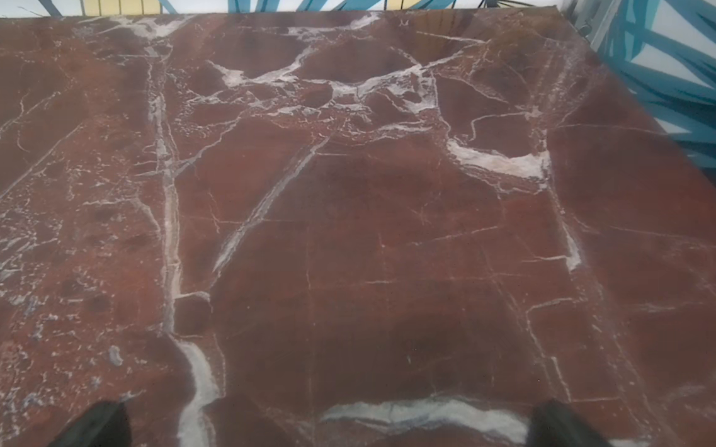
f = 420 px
Prompt: Say which is more distant from the camera: the surface at (504,211) or the surface at (53,67).
Response: Of the pair the surface at (504,211) and the surface at (53,67), the one farther out is the surface at (53,67).

Prompt: How far away does the surface at (103,62) sit from the point where this was shot? Measure in centimetres.
Response: The surface at (103,62) is at a depth of 31.1 cm.

Prompt: Depth comparison between the surface at (116,47) and the surface at (578,338): which is farther?
Response: Between the surface at (116,47) and the surface at (578,338), the object deeper in the scene is the surface at (116,47).

